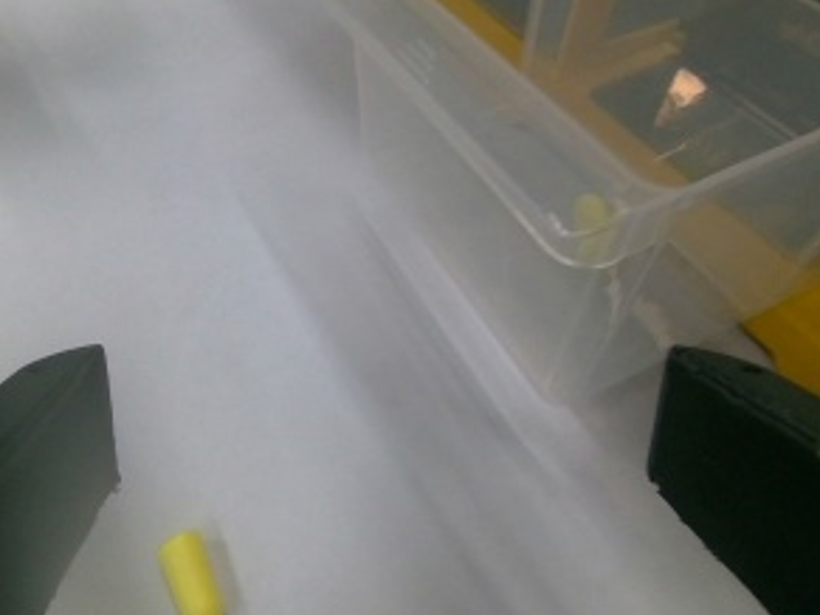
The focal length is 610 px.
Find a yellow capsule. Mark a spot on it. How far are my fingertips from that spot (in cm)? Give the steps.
Where the fingertips would meet: pixel (374, 367), depth ≈ 11.2 cm
Yellow capsule: pixel (184, 557), depth ≈ 16.3 cm
Ahead = object depth - fingertip depth = 16.3 - 11.2 = 5.1 cm
Right of the fingertips ≈ -4.7 cm
Down from the fingertips ≈ 5.4 cm
Straight-line distance = √(ahead² + right² + down²) = √(5.1² + (-4.7)² + 5.4²) = 8.8 cm
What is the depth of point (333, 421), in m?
0.190
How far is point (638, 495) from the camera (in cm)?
17.0
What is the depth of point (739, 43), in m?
0.170
